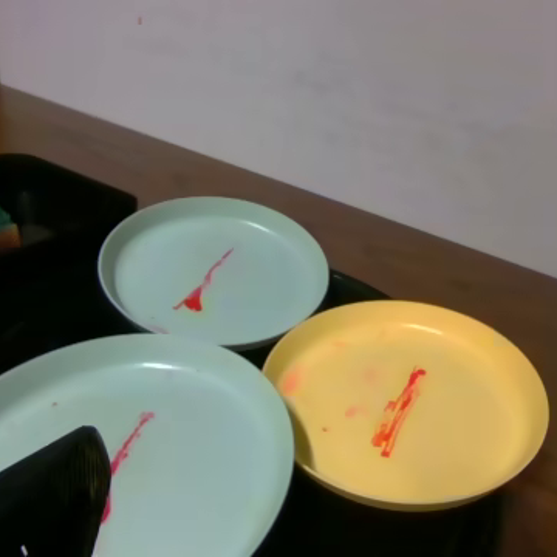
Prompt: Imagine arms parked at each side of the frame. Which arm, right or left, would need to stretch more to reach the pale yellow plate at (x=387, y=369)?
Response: Left

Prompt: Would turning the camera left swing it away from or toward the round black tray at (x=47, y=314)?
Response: Toward

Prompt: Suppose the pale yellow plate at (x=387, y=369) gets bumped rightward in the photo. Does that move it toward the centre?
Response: No

